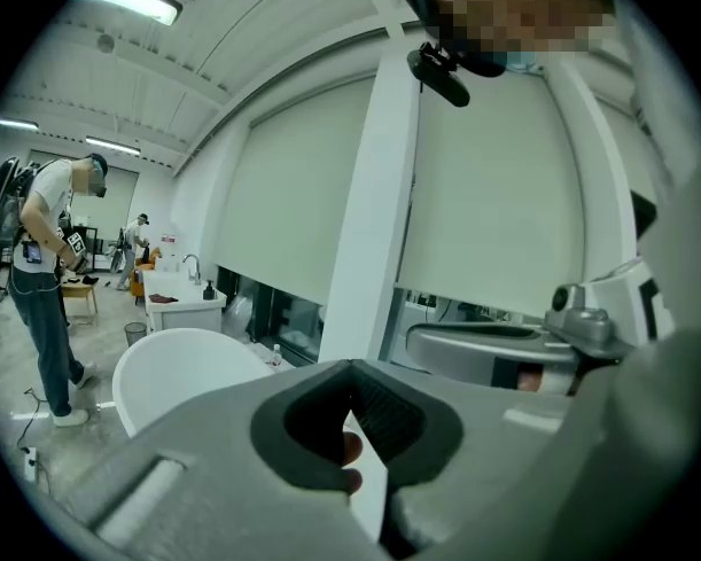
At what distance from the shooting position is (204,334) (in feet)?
2.688

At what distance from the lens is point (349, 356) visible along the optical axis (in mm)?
640

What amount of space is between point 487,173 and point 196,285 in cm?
206.2

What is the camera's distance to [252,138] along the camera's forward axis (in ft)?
4.647

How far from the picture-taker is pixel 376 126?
60.3 cm

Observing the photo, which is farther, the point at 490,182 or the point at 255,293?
the point at 255,293

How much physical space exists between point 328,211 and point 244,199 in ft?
3.239

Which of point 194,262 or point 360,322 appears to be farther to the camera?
point 194,262

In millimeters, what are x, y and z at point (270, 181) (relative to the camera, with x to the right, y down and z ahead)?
(-625, -766, 1172)

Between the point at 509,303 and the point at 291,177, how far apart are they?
55.45 inches

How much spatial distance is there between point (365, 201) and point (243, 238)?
1150 millimetres

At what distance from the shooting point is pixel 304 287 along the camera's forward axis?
96.3 centimetres

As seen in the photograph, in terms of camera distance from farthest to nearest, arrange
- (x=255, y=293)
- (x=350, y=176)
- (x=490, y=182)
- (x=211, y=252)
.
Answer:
1. (x=211, y=252)
2. (x=255, y=293)
3. (x=350, y=176)
4. (x=490, y=182)

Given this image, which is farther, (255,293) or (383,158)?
(255,293)

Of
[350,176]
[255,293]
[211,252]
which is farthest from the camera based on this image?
[211,252]

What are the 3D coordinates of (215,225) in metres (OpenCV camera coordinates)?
(-1.410, -0.571, 1.499)

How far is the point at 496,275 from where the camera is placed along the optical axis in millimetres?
559

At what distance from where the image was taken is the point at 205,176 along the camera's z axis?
1.522m

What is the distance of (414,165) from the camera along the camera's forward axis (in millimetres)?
704

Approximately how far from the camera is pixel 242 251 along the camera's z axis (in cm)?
128.2

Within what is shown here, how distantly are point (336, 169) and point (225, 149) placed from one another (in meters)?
1.551

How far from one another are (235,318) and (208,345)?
64.3 cm

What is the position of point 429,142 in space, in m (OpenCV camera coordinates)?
(0.385, -0.674, 0.669)
